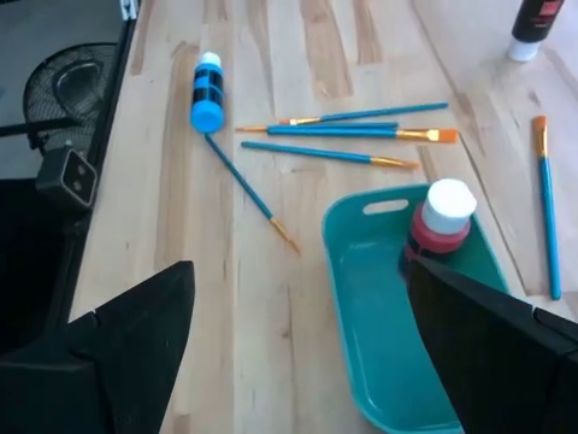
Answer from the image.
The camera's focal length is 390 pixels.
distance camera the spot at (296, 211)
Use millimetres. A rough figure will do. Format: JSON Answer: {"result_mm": 353}
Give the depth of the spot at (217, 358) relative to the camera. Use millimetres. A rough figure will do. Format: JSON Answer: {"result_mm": 292}
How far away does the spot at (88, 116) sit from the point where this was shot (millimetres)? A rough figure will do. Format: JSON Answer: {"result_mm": 1114}
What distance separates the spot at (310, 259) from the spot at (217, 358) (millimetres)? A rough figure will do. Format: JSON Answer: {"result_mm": 106}
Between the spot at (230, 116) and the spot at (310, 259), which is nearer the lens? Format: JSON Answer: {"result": "spot at (310, 259)"}
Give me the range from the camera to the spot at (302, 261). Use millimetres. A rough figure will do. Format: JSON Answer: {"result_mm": 327}
